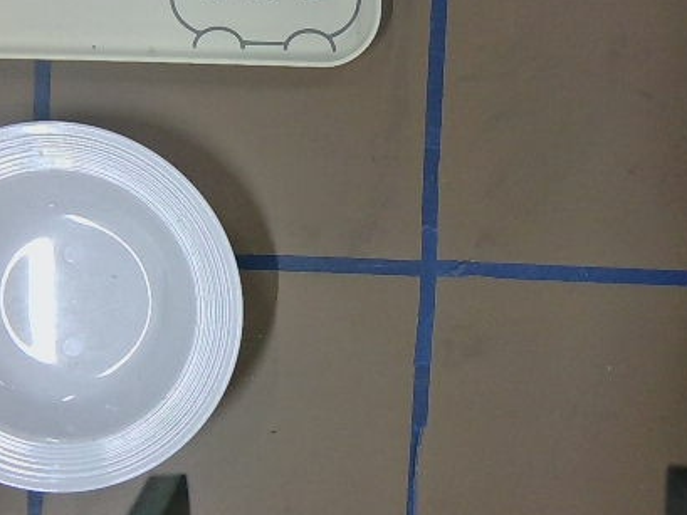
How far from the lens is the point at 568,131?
1.572 feet

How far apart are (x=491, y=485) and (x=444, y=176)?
0.204 meters

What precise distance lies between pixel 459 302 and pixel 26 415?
279 millimetres

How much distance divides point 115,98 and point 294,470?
0.264 meters

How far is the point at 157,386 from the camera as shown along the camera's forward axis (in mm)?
492

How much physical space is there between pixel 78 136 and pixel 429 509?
32.2 centimetres

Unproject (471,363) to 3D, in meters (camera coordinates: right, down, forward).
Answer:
(0.082, 0.068, 0.502)

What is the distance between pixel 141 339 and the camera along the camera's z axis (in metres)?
0.500

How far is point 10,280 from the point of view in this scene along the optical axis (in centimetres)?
49.6

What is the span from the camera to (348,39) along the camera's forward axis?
47.3 cm

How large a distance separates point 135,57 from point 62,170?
8.2 centimetres

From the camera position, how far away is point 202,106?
483 mm

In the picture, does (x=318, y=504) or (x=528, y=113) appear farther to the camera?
(x=318, y=504)

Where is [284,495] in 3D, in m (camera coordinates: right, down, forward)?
(-0.038, 0.154, 0.518)

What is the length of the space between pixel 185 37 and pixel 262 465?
0.277 metres

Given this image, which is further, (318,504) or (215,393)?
(318,504)

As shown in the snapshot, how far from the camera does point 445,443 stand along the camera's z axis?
1.674ft

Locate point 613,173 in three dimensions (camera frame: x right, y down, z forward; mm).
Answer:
(171, -53, 482)

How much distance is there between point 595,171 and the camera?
0.482 metres

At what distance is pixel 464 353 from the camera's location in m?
0.501
